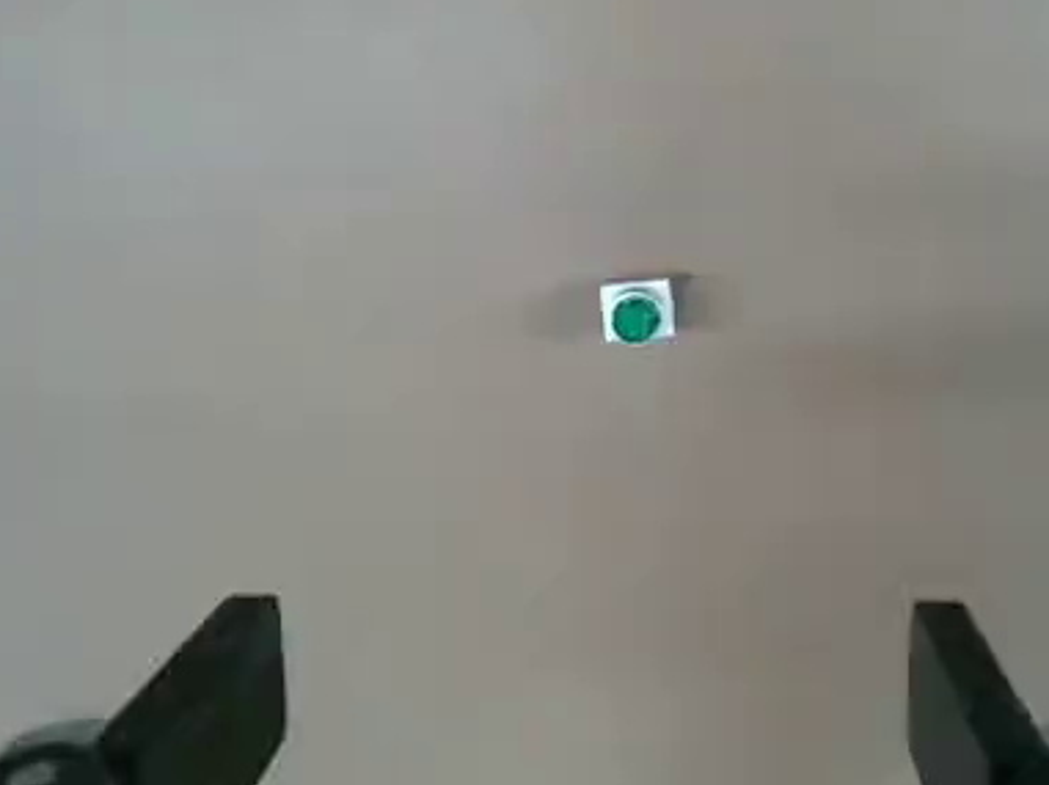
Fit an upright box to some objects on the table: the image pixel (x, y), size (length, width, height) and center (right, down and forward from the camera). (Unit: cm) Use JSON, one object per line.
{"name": "white cube green button", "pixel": [634, 312], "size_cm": [3.6, 2.7, 7.7], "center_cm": [6.0, -4.6, 56.1]}

